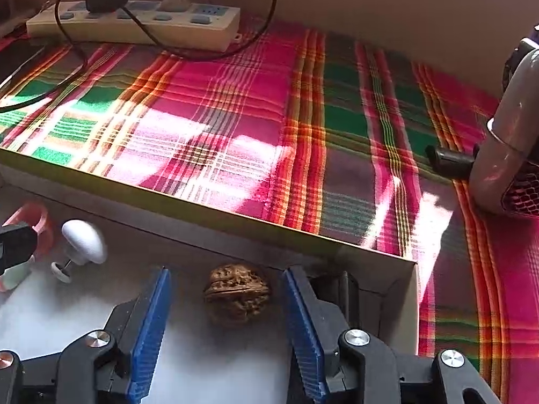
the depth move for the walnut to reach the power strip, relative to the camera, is farther
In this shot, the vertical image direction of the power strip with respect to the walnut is up.
